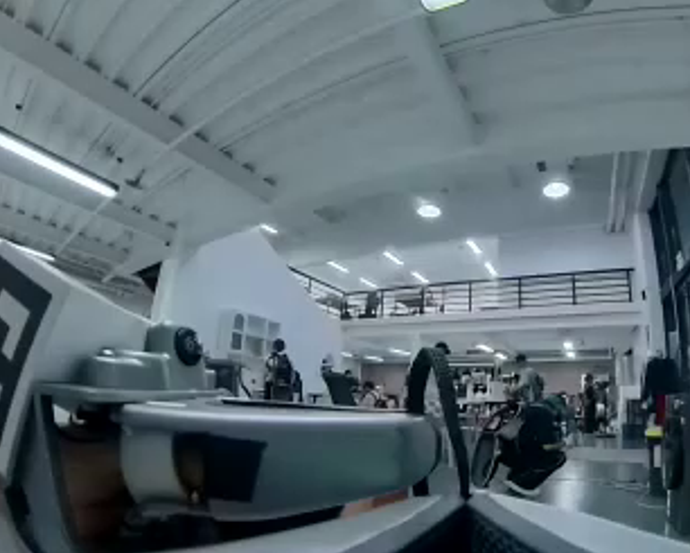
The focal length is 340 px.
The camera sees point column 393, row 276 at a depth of 6.2 m.
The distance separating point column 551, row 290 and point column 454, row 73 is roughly 4.5 m.
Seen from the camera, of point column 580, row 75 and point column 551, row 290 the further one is point column 551, row 290.
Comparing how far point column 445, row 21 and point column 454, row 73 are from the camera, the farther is point column 454, row 73.
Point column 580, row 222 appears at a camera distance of 4.8 m.
